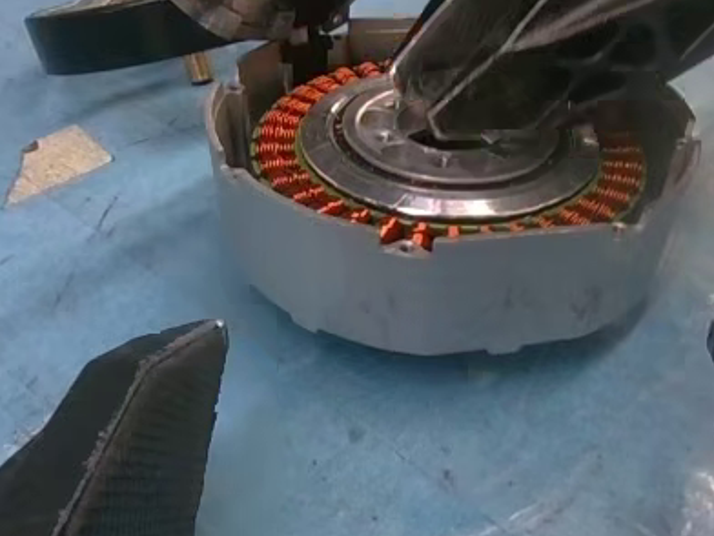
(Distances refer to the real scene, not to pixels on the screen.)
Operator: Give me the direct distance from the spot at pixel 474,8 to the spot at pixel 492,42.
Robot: 0.8 cm
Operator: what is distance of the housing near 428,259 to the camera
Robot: 11.1 cm
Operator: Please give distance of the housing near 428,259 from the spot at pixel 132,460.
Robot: 5.5 cm
